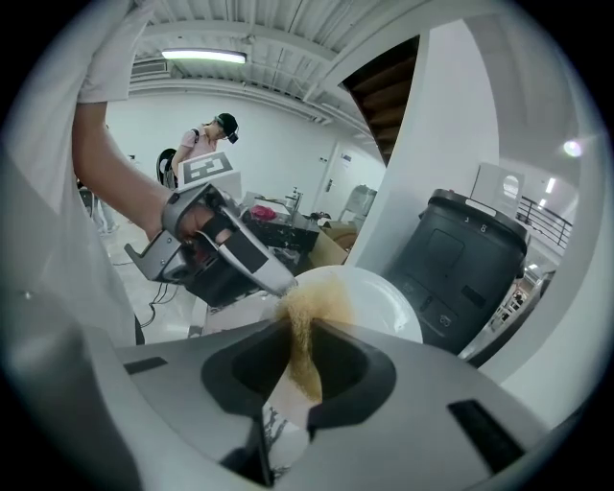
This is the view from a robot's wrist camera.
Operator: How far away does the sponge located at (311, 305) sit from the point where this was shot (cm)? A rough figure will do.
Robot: About 12 centimetres
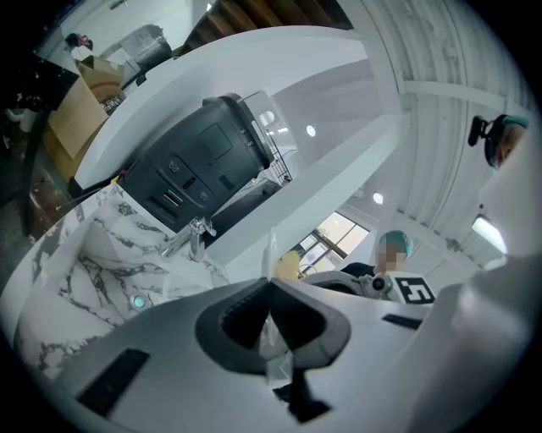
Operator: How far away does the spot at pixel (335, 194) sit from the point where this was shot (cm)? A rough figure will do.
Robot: About 63 centimetres
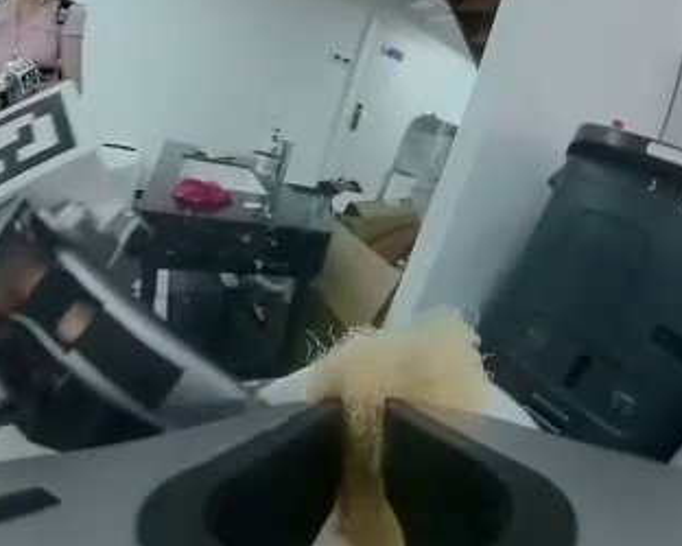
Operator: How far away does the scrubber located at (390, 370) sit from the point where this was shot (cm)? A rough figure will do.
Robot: About 12 centimetres
